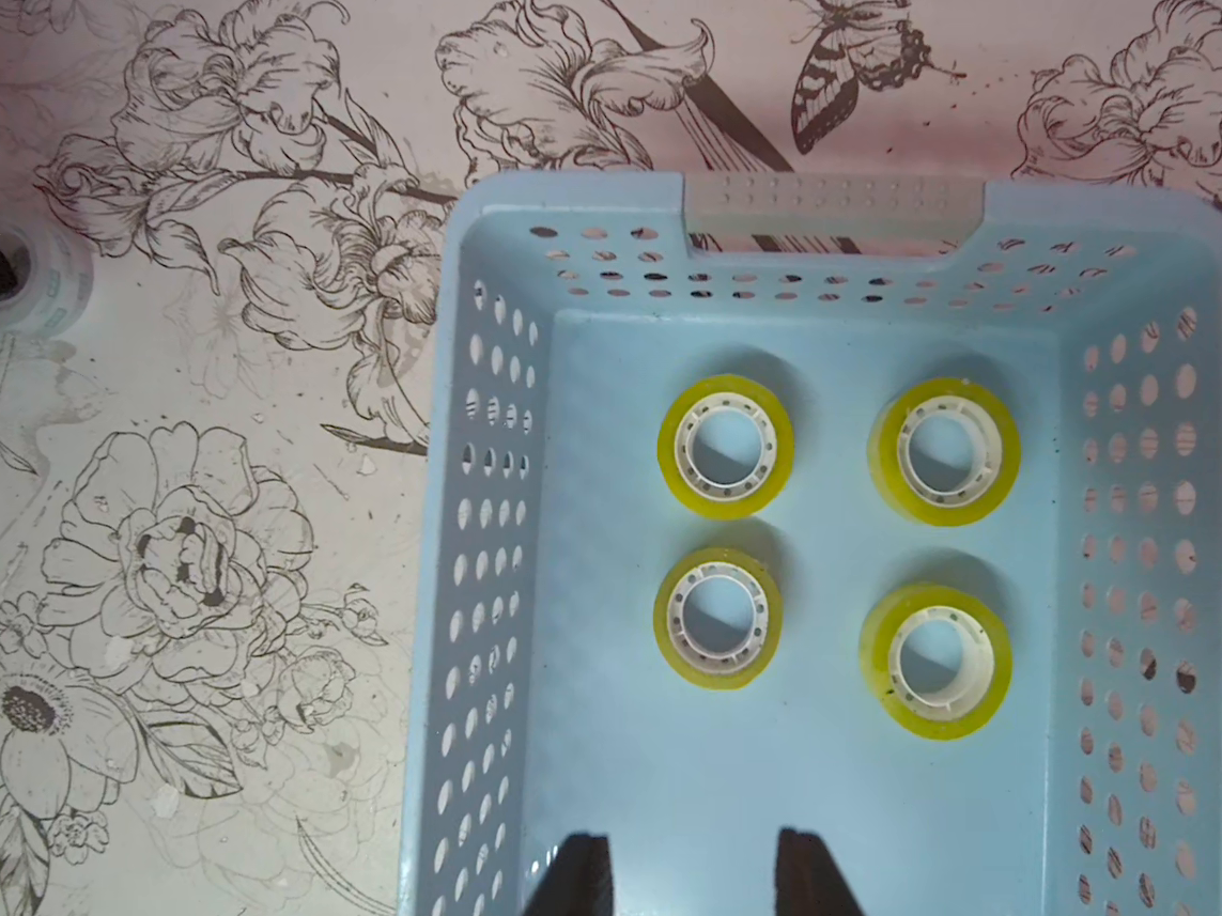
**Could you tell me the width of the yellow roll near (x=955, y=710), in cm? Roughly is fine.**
Roughly 5 cm.

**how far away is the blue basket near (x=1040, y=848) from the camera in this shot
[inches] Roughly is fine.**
10 in, roughly.

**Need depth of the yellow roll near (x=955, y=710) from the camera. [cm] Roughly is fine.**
Maybe 25 cm.

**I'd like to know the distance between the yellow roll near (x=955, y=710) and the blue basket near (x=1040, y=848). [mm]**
They're about 62 mm apart.

